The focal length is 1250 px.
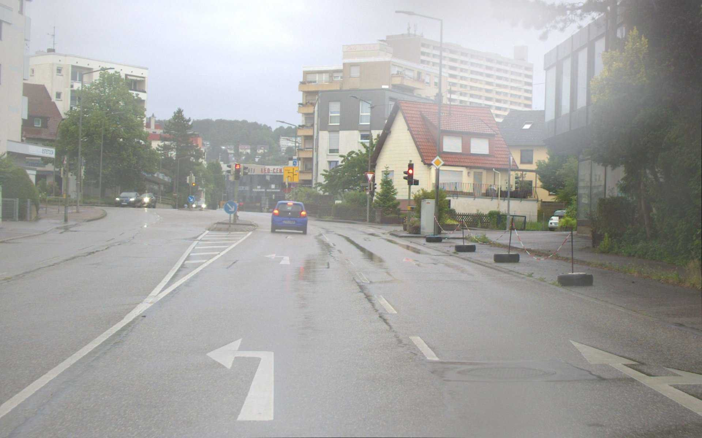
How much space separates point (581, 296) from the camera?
19829mm

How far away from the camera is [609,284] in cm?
2225

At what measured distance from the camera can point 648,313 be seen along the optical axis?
16.7 m

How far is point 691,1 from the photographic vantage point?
883 inches

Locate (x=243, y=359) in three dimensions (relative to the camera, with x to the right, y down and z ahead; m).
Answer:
(-0.98, 1.34, 11.67)

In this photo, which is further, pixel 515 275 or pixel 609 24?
pixel 609 24

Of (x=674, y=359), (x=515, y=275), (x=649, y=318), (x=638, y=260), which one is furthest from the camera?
(x=638, y=260)

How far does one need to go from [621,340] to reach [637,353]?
1250mm

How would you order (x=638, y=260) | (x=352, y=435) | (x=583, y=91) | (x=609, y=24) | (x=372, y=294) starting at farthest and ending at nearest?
1. (x=583, y=91)
2. (x=609, y=24)
3. (x=638, y=260)
4. (x=372, y=294)
5. (x=352, y=435)

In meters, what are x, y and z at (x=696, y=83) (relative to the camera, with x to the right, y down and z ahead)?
(6.61, -2.48, 23.81)

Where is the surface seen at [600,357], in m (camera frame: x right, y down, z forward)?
(2.43, 1.37, 12.09)

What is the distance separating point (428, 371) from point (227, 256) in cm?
1939

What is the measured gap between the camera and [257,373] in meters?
10.8

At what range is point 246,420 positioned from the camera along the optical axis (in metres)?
8.49

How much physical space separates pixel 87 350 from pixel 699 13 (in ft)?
46.6

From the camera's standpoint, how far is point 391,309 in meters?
17.3

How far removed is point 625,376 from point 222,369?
348 cm

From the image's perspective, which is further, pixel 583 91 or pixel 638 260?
pixel 583 91

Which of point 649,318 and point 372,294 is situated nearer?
point 649,318

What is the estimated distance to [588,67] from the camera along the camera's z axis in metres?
45.1

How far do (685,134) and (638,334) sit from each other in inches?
490

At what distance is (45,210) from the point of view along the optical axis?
6105cm

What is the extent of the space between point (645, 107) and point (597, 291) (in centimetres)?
1073
